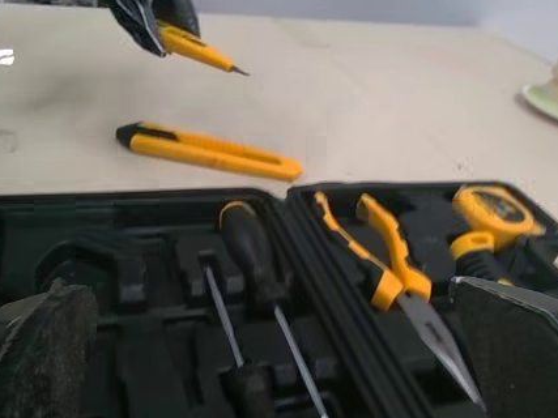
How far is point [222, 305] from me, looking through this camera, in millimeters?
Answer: 256 millimeters
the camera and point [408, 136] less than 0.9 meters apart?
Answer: Yep
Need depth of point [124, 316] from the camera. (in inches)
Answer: 9.6 inches
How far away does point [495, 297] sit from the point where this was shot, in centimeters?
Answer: 8.7 centimeters
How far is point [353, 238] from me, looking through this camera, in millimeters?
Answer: 310 millimeters
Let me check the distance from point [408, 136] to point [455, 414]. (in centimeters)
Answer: 33.3 centimeters
